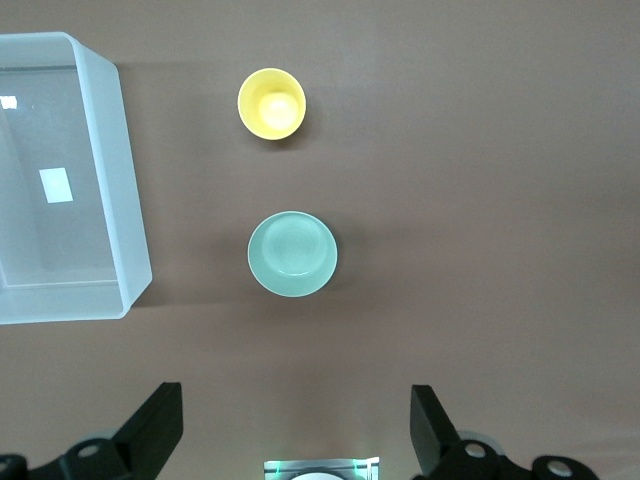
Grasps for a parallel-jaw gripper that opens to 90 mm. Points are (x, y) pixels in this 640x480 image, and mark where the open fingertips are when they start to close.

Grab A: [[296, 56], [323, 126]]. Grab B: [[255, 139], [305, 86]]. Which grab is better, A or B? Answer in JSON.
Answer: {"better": "B", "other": "slips"}

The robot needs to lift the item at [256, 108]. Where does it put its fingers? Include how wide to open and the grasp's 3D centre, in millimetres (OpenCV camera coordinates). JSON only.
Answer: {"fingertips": [[278, 143], [282, 68]], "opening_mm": 90, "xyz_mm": [-53, -172, 486]}

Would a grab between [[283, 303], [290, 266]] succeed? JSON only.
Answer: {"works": true}

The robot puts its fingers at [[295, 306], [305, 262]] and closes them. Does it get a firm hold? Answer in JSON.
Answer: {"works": true}

